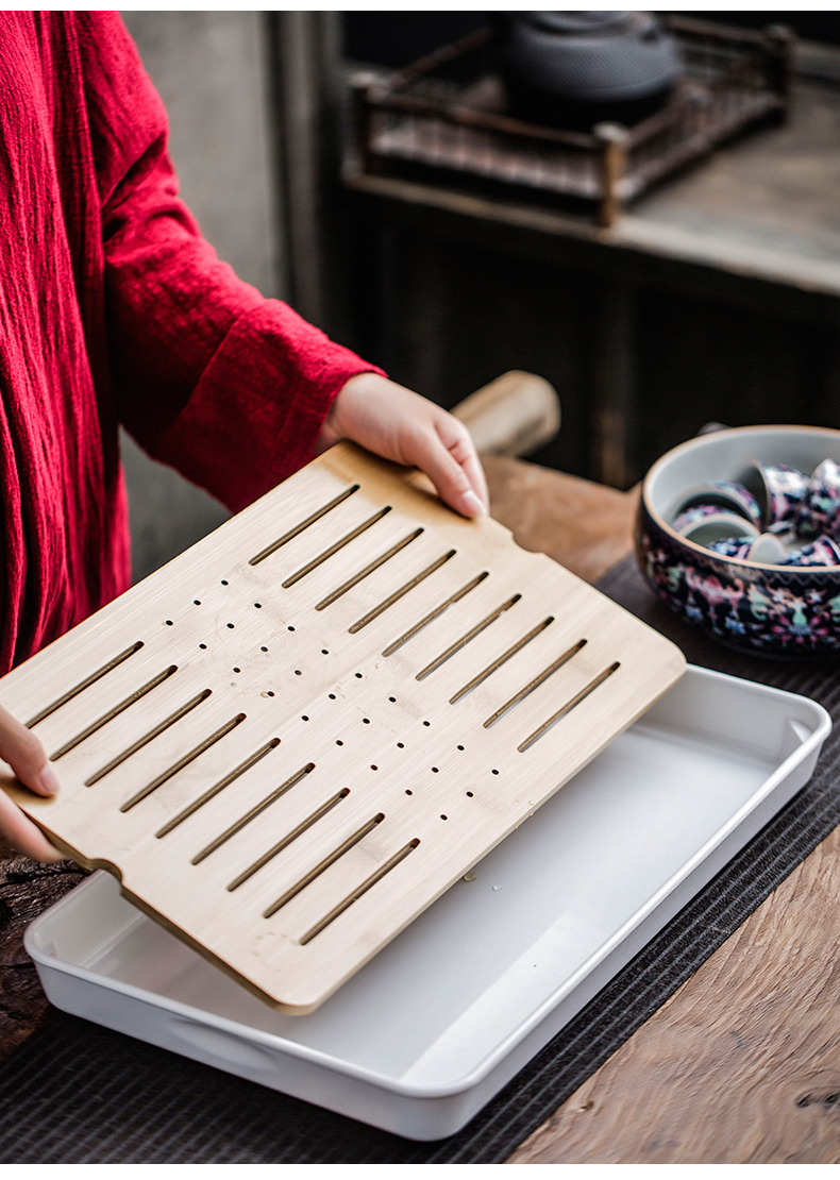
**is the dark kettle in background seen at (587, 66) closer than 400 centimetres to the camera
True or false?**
True

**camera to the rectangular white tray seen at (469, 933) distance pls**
94.4 centimetres

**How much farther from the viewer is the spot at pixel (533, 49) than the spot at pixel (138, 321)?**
91.6 centimetres

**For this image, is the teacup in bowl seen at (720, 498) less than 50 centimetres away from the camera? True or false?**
False

